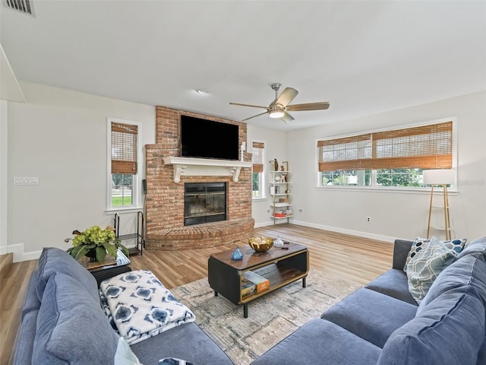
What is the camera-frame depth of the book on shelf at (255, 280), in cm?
239.5
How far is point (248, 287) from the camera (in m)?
2.271
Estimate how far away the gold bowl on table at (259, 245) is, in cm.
260.4
